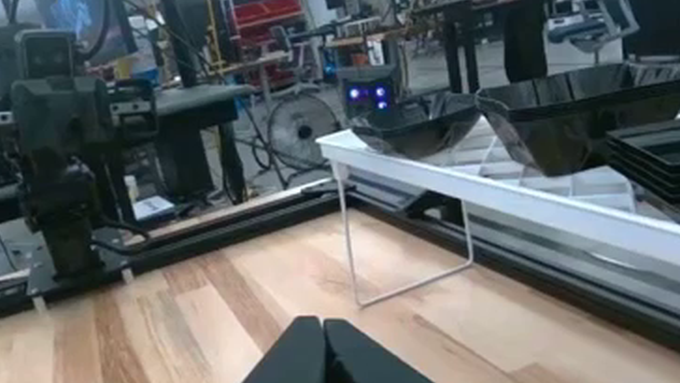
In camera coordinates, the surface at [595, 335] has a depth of 16.8 inches.
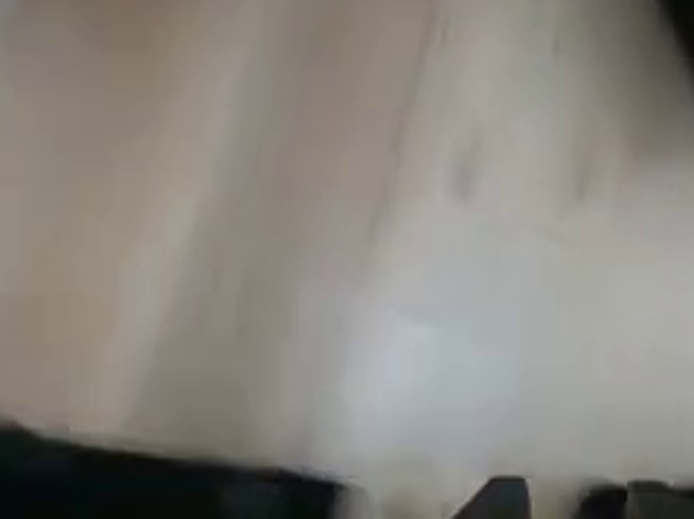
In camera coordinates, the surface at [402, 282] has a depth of 7.8 inches.
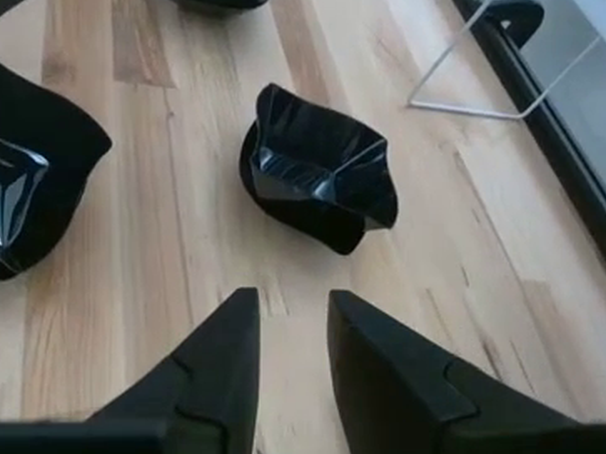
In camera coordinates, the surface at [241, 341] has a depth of 3.2 inches.
